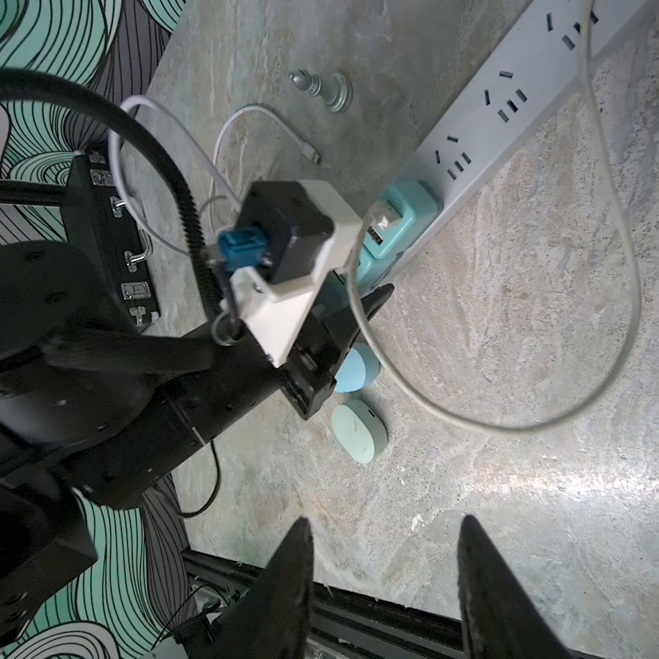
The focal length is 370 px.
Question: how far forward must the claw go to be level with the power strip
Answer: 18.6 centimetres

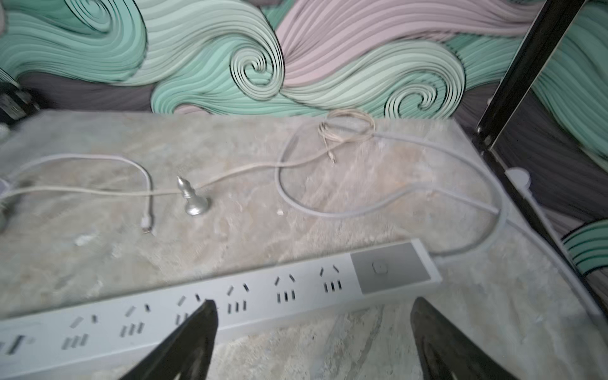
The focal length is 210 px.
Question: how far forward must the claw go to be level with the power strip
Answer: 4.1 centimetres

